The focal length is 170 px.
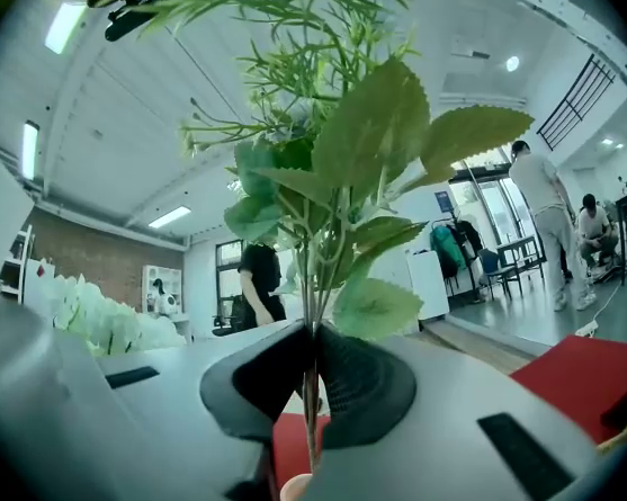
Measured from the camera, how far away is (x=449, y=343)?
1.410 meters

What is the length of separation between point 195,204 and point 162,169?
1.047 metres

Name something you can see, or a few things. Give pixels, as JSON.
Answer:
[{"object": "thin stems", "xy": [311, 403]}]

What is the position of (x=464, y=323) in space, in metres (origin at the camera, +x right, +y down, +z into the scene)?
(1.851, 0.937, 1.615)

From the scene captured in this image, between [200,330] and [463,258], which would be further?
[200,330]

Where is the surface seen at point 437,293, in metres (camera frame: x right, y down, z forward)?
(1.849, 0.667, 2.199)

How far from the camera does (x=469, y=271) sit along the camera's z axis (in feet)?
7.421

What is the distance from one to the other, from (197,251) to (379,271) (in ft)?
15.599

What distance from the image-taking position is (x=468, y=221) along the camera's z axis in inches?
105.04

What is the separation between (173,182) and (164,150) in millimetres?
672

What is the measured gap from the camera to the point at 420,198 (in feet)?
9.964

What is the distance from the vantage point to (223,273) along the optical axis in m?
4.081

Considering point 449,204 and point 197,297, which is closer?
point 449,204

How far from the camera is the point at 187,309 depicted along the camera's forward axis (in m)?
4.025

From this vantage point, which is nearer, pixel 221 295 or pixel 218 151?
pixel 218 151

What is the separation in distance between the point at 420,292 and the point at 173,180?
4.229 metres

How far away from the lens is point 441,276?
2.228 metres

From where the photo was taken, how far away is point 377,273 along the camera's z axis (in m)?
2.539
